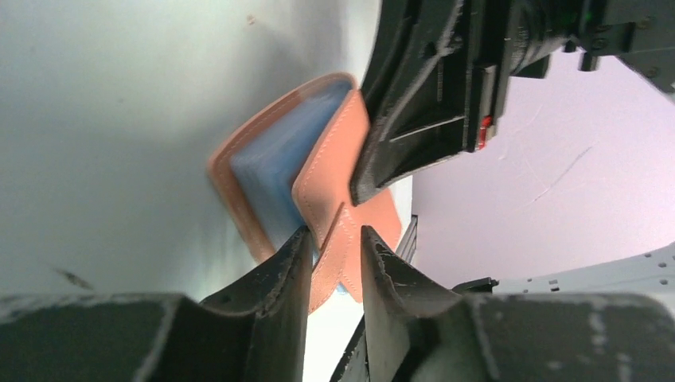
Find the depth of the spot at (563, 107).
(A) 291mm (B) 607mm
(B) 607mm
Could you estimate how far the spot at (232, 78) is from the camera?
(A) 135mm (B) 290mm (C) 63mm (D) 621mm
(A) 135mm
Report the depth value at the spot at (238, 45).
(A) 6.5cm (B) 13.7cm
(B) 13.7cm
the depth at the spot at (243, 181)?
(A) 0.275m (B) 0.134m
(B) 0.134m
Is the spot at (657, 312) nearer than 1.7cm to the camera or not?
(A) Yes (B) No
(B) No
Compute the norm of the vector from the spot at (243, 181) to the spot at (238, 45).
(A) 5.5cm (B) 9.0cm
(A) 5.5cm
